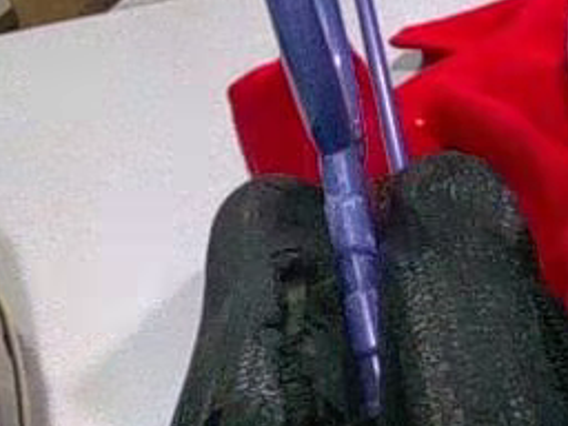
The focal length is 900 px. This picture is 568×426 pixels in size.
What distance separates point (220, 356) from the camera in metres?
0.067

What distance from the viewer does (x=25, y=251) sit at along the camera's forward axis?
33.3cm

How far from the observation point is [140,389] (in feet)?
0.880

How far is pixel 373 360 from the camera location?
70 millimetres

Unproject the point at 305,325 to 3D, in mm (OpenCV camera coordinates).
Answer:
(2, 8, 69)

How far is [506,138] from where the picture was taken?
223mm

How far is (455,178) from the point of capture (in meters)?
0.082

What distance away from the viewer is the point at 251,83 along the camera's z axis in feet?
0.860

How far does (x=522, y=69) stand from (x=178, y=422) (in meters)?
0.206

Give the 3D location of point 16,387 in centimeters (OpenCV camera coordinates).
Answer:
(-7.5, 4.9, 25.9)

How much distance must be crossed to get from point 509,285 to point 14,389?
0.695 feet

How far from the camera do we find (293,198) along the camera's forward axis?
0.086 meters

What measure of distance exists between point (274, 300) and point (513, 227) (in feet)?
0.075

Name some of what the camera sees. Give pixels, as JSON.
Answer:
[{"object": "purple hanger", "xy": [305, 45]}]
